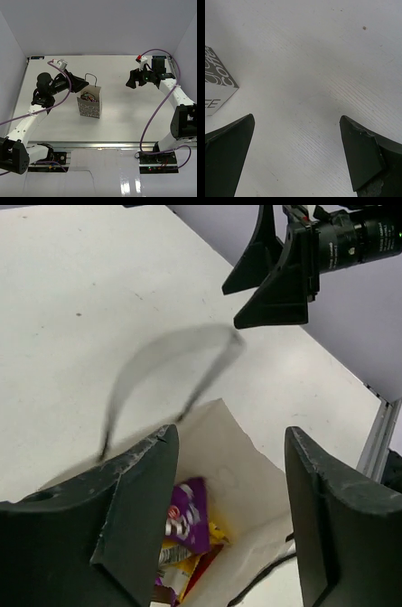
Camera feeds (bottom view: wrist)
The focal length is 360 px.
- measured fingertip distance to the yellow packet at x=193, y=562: 8.3 inches
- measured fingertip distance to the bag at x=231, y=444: 4.5 inches
